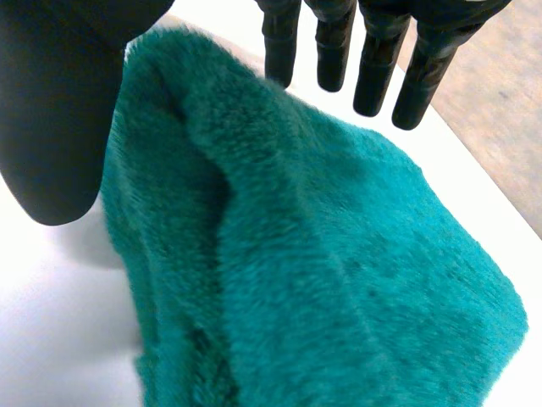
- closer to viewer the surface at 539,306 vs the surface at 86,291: surface at 86,291
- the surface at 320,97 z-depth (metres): 0.507
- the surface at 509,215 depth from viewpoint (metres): 0.533
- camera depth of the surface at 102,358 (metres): 0.243
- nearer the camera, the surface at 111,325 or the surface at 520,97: surface at 111,325
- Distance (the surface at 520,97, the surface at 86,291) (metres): 0.698
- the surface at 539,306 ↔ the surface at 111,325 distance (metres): 0.501
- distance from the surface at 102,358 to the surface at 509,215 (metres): 0.594
